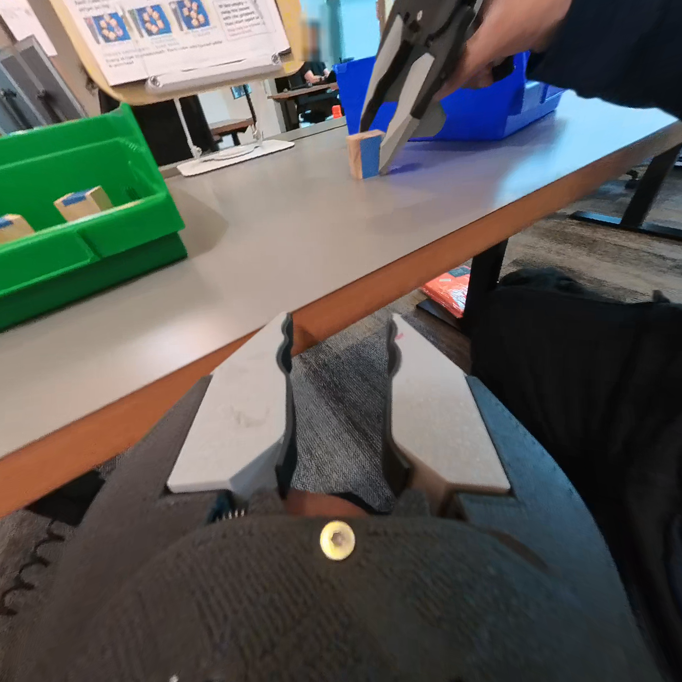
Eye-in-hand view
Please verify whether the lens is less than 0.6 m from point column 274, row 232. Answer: Yes
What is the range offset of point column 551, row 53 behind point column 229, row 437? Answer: 0.169 m
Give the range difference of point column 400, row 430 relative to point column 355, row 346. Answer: -1.153 m
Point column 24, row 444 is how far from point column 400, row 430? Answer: 0.163 m
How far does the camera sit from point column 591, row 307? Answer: 0.310 m
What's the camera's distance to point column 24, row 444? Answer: 0.125 m
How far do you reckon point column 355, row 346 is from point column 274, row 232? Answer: 0.985 m
